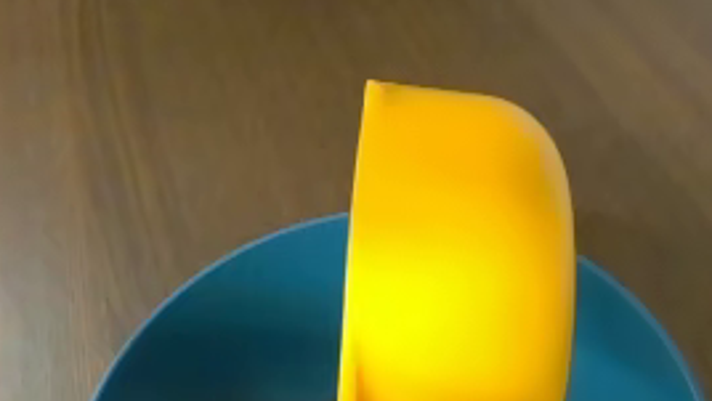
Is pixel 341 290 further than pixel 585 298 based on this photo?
Yes

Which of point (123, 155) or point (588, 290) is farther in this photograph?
point (123, 155)

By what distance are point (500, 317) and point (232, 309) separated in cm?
18.2

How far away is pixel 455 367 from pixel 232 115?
1.278 feet

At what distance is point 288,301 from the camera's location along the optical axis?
290 millimetres

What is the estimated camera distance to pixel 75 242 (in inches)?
16.85

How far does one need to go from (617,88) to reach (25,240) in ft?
1.053

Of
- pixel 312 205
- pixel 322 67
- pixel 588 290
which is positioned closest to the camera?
pixel 588 290

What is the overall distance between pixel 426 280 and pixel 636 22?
17.42 inches

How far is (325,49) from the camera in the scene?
519 mm

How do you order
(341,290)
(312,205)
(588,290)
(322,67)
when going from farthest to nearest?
(322,67) > (312,205) > (341,290) > (588,290)

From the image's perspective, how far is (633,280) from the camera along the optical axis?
14.99 inches

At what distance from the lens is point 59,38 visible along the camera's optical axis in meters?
0.553

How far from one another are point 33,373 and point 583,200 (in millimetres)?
264

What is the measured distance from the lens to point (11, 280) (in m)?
0.415

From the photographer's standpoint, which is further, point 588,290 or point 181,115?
point 181,115

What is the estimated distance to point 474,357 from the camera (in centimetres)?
11.0

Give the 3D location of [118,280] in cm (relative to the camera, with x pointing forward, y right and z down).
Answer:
(40.9, -11.3, 3.8)

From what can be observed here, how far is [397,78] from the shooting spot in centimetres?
49.2

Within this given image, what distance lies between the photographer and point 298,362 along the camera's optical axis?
300mm

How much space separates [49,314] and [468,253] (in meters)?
0.329

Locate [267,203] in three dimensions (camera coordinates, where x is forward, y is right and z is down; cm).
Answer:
(43.5, -4.5, 0.1)

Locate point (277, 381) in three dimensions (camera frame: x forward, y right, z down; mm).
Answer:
(297, -27, 62)
